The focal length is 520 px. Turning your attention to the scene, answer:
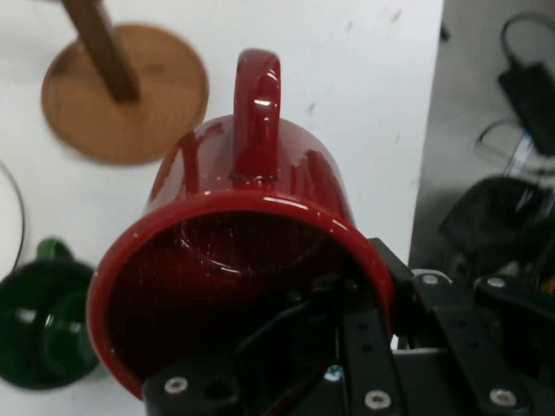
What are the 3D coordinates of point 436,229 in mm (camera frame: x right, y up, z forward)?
(296, -41, 982)

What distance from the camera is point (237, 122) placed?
0.141 m

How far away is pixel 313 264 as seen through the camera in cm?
22.8

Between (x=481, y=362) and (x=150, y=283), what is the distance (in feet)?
0.409

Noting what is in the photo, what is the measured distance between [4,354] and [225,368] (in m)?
0.305

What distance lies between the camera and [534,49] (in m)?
1.107

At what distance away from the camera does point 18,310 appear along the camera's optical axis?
37.9 centimetres

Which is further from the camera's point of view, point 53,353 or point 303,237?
point 53,353

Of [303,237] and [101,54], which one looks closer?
[303,237]

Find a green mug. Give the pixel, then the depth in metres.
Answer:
[43, 321], 0.405 metres

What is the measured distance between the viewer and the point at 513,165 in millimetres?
1026

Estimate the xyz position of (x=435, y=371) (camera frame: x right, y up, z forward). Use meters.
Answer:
(0.033, -0.034, 0.111)

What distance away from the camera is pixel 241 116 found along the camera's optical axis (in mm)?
139

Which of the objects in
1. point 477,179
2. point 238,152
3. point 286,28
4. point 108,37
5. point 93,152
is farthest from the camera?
point 477,179

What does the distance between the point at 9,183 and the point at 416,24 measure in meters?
0.398

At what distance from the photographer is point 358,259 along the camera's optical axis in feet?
0.486

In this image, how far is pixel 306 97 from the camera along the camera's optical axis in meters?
0.484

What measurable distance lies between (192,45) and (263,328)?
16.46 inches

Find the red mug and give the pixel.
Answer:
[252, 225]
